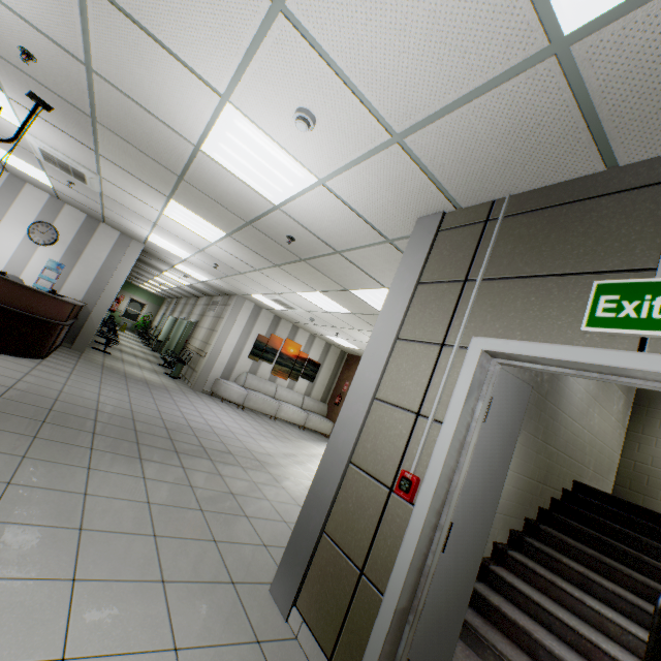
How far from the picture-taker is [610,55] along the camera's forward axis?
1421 millimetres

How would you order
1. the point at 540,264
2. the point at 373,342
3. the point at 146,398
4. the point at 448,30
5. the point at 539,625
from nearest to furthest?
the point at 448,30 < the point at 540,264 < the point at 373,342 < the point at 539,625 < the point at 146,398

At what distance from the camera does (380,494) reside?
2127 millimetres

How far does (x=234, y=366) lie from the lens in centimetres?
1093

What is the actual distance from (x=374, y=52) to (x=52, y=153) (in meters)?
5.79

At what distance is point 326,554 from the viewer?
7.37ft

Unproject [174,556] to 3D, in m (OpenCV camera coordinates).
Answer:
(-1.14, 1.64, 2.41)

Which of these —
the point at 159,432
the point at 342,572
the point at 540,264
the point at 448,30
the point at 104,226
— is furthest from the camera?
the point at 104,226

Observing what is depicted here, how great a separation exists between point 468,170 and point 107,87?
3.32m

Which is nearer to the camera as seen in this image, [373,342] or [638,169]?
[638,169]

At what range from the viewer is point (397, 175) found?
2.63m

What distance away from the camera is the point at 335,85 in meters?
2.09

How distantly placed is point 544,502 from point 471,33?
5196mm

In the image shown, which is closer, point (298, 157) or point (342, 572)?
point (342, 572)

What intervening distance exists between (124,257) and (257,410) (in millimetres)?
5815

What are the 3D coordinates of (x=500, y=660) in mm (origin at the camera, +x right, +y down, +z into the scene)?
(1359, 2640, 2645)

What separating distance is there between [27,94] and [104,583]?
5048 millimetres

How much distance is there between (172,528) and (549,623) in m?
3.42

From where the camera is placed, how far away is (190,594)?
6.95 ft

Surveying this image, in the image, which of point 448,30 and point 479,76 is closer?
point 448,30

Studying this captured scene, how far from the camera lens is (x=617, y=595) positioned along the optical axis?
123 inches

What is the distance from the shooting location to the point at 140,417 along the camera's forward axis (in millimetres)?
5293

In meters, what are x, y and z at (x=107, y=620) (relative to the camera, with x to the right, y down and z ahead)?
(-1.15, 1.50, 1.71)
